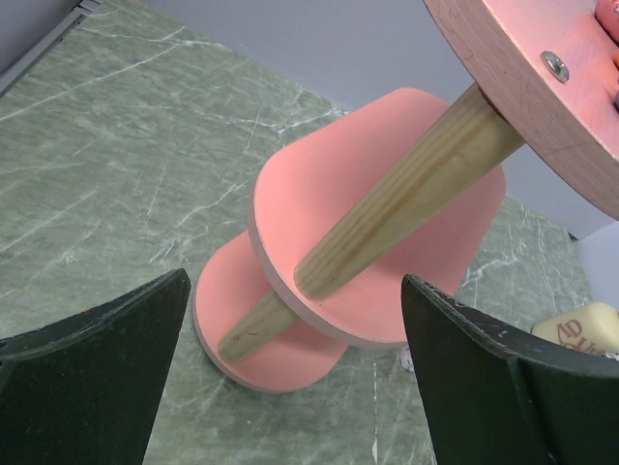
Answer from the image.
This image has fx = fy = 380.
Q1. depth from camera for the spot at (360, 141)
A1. About 0.353 metres.

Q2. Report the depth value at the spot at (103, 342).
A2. About 0.090 metres.

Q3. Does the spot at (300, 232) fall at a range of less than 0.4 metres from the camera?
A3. Yes.

